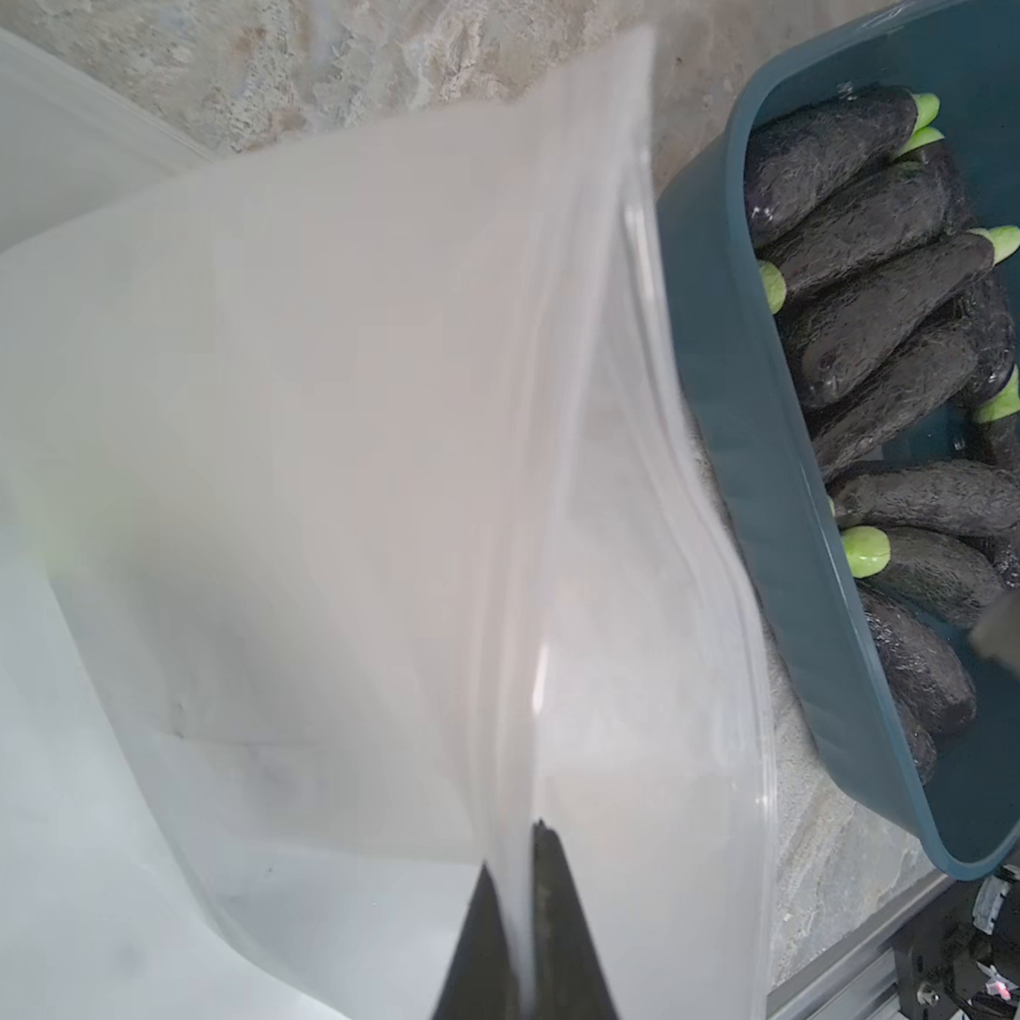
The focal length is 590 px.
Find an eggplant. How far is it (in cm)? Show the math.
Location: (960, 498)
Edges: (929, 463), (929, 529)
Apparent span = 529 − 463 = 66 px
Actual span ≈ 3.4 cm
Depth = focal length × actual span ÷ apparent span = 590 × 3.4 ÷ 66 = 30.4 cm
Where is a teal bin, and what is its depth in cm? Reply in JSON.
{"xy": [966, 43], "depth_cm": 30.0}
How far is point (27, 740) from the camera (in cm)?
16.9
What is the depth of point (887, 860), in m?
0.366
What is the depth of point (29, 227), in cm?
16.6
